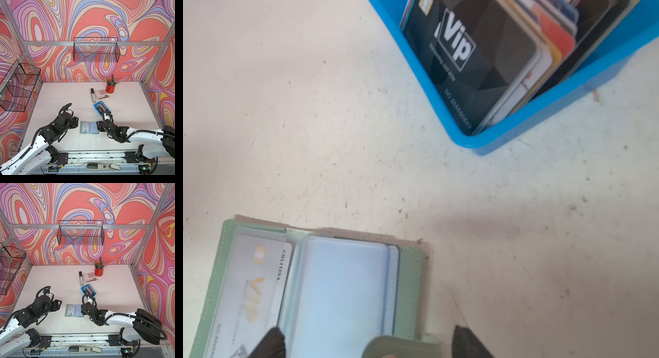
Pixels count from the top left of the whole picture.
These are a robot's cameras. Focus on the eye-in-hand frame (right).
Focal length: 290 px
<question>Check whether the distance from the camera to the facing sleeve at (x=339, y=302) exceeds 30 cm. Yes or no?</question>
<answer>No.</answer>
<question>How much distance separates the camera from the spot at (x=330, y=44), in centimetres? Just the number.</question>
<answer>23.1</answer>
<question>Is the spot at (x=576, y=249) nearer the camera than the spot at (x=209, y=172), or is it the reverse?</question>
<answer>spot at (x=576, y=249)</answer>
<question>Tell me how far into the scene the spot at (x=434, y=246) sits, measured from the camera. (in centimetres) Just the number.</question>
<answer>16.6</answer>
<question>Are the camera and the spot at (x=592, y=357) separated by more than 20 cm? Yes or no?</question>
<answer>No.</answer>
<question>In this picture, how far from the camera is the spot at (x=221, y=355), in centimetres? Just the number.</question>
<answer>17.1</answer>
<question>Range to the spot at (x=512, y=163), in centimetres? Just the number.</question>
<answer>16.7</answer>
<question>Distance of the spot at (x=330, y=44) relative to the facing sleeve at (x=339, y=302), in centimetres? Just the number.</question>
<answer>18.5</answer>
